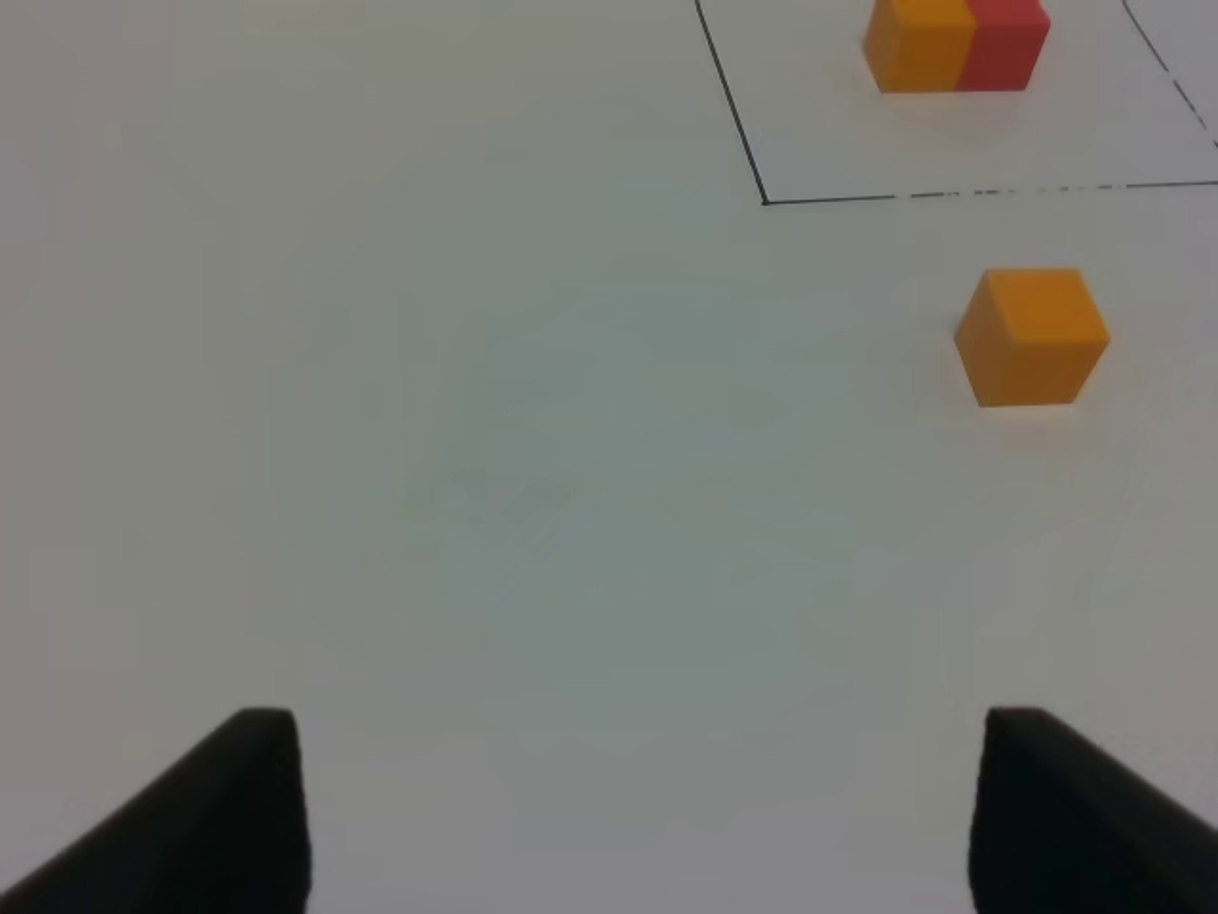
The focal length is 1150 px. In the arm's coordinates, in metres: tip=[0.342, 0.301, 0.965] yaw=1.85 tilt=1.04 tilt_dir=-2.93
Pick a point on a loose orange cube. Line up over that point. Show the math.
Loose orange cube: at (1028, 337)
Spot straight below the gripper: below the picture
Offset right in the picture ≈ 0.184 m
Offset up in the picture ≈ 0.259 m
Picture right, in the arm's axes = (cos(yaw), sin(yaw)) = (cos(1.85), sin(1.85)) = (-0.276, 0.961)
Picture up, in the arm's axes = (-sin(yaw), cos(yaw)) = (-0.961, -0.276)
Move = offset right · picture right + offset up · picture up = 0.184 · (-0.276, 0.961) + 0.259 · (-0.961, -0.276) = (-0.300, 0.105) m
Target = tip + move = (0.342, 0.301) + (-0.300, 0.105) = (0.042, 0.406) m
Distance to move = √((-0.300)² + 0.105²) = 0.318 m
Lined up already (within 0.02 m)? 0.318 ≥ 0.02, so no
